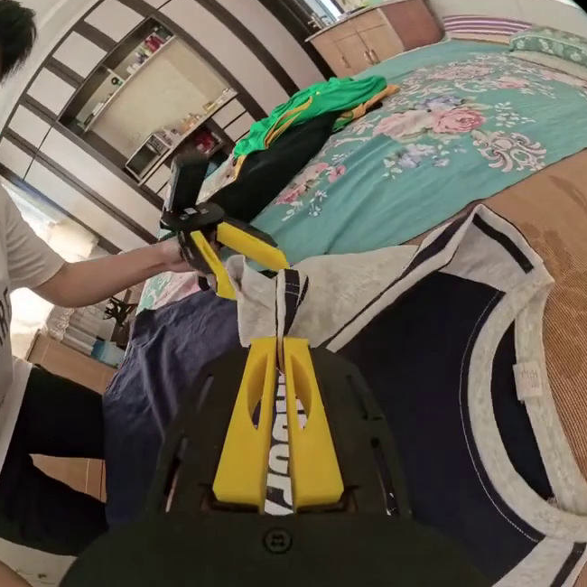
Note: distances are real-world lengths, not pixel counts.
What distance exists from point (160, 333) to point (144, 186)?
3.41 metres

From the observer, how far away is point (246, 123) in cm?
285.9

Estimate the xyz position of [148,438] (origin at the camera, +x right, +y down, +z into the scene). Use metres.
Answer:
(-0.234, 0.225, 0.317)

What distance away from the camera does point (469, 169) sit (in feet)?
1.02

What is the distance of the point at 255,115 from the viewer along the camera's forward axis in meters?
2.75

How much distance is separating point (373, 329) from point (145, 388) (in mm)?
409

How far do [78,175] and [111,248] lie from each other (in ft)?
4.01

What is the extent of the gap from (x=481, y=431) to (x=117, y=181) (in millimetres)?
3931

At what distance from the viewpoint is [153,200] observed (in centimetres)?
308.5

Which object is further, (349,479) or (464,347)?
(464,347)

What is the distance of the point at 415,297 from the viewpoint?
25.4 centimetres

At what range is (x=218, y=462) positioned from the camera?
0.06 metres

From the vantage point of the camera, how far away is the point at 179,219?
1.022 ft

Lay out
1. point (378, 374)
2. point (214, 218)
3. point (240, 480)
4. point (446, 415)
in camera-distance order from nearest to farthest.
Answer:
1. point (240, 480)
2. point (446, 415)
3. point (378, 374)
4. point (214, 218)

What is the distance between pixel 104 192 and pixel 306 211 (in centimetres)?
368.8

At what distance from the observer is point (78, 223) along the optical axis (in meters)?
2.88

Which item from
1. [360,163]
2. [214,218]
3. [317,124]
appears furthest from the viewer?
[317,124]

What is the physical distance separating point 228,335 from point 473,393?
32.2cm

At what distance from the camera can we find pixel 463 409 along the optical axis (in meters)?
0.17

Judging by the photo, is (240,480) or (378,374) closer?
(240,480)

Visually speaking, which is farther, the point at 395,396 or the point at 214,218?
the point at 214,218

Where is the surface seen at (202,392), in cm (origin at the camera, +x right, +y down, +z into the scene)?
(-3.2, 3.4, 8.0)

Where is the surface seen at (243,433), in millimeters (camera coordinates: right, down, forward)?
(-15, 41, 67)
